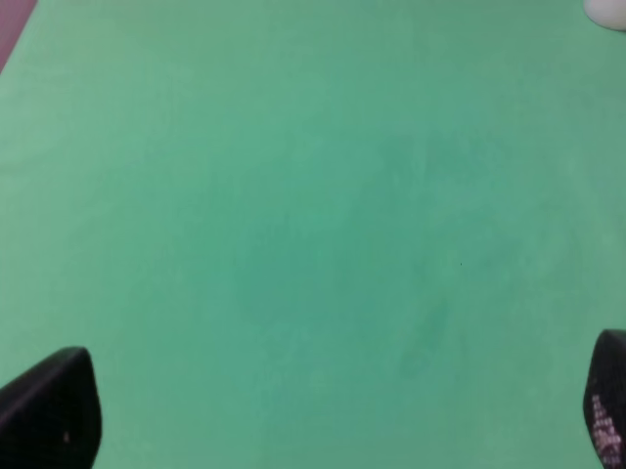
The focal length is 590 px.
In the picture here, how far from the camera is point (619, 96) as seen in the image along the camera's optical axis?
480 millimetres

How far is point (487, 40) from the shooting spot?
1.645 feet

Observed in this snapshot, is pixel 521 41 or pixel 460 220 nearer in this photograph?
pixel 460 220

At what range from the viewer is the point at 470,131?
1.483ft

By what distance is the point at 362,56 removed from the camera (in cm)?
48.3

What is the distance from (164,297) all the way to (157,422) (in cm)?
7.5

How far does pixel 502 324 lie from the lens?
14.81 inches

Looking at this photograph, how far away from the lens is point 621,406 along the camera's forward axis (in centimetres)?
9.9

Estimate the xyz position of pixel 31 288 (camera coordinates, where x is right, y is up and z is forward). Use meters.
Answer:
(-0.170, -0.035, 0.366)

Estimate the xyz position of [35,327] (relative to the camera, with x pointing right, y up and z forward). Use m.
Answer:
(-0.162, -0.057, 0.354)

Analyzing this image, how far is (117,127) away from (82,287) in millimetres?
126

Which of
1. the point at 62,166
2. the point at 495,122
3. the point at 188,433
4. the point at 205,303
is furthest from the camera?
the point at 495,122

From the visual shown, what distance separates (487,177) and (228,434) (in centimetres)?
25.1

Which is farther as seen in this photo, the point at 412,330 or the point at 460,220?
the point at 460,220

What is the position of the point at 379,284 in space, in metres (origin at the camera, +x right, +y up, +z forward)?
(0.043, -0.034, 0.383)

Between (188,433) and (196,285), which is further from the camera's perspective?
(196,285)

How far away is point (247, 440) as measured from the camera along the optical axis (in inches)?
13.03

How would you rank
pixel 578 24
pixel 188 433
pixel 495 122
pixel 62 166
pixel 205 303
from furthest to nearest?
1. pixel 578 24
2. pixel 495 122
3. pixel 62 166
4. pixel 205 303
5. pixel 188 433

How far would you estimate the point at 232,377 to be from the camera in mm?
347

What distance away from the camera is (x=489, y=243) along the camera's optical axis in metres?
0.404

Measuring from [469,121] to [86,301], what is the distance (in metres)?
0.301

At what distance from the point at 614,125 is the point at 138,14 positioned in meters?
0.388

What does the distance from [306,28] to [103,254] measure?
0.250 m
